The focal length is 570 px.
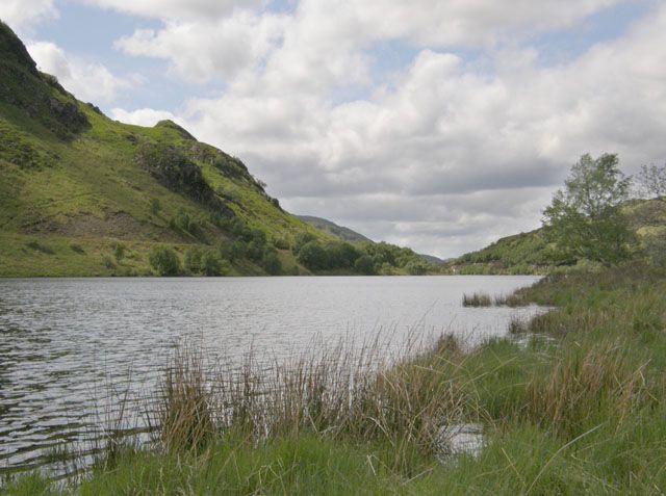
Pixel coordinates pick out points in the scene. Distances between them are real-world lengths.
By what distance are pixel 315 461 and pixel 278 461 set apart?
480 mm

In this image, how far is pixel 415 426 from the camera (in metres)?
8.79

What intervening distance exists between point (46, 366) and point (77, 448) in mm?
10246

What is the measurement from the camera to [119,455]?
8.09 meters

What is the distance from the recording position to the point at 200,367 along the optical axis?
31.1 ft

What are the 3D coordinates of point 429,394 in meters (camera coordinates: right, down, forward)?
(1.56, 2.37, 9.16)

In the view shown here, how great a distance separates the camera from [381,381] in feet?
31.5

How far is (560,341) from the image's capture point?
13.8 metres

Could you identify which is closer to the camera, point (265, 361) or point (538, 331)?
point (265, 361)

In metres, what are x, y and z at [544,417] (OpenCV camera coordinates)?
(3.25, 2.60, 8.70)

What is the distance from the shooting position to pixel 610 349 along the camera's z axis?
10.4 meters

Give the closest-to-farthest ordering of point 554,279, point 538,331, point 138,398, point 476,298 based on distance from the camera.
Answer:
point 138,398 → point 538,331 → point 476,298 → point 554,279

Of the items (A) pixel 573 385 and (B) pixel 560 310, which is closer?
(A) pixel 573 385

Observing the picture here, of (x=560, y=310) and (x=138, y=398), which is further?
(x=560, y=310)

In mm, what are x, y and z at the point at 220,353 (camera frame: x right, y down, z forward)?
(-4300, 4003, 21594)

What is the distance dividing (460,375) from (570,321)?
1291 cm

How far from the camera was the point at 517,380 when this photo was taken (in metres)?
11.6

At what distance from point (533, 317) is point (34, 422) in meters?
21.1

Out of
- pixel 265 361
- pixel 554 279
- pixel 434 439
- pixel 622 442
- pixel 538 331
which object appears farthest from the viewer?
pixel 554 279

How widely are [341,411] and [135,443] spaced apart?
3219 millimetres

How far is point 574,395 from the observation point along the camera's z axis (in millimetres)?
8742

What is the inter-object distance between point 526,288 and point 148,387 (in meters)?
51.8

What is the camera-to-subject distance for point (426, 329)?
1111 inches
